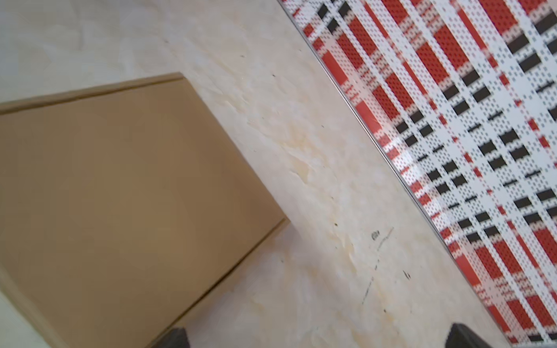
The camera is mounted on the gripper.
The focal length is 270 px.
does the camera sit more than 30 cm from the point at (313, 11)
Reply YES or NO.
YES.

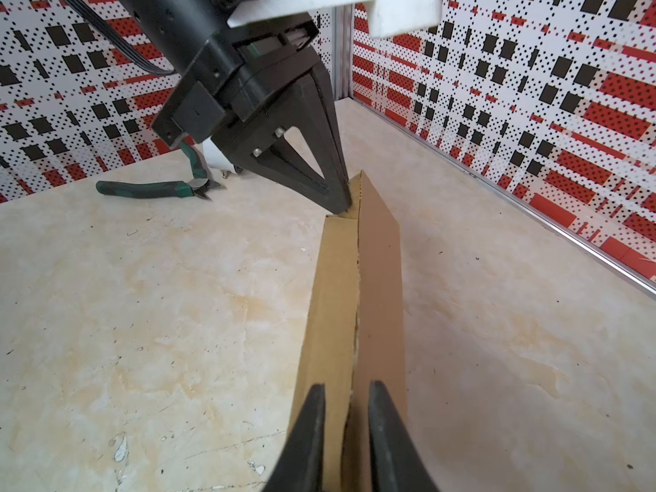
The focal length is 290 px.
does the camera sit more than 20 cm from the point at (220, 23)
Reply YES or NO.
NO.

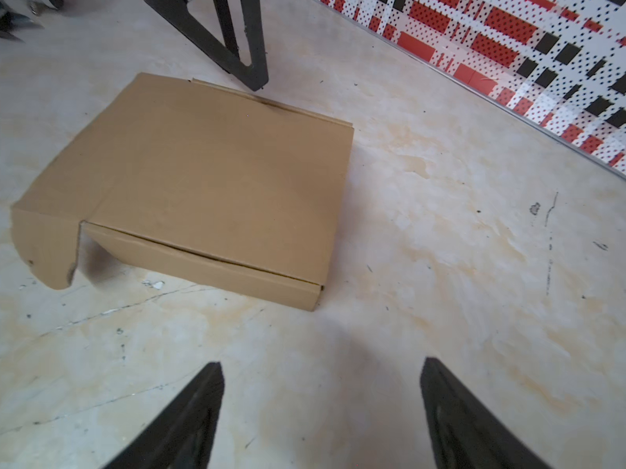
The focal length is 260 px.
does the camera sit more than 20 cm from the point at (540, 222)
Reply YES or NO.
YES.

